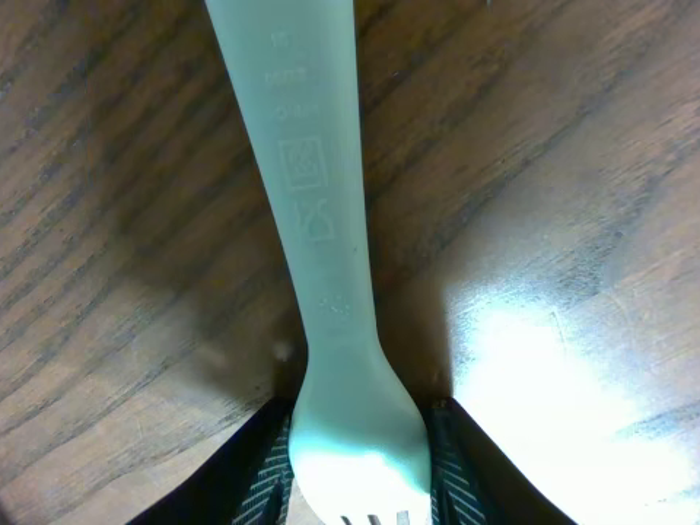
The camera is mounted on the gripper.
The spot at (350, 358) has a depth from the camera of 8.1 cm.
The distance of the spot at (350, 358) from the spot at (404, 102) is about 4.2 cm.
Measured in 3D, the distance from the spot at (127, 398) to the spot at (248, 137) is 5.9 cm.
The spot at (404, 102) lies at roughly 6.8 cm from the camera.
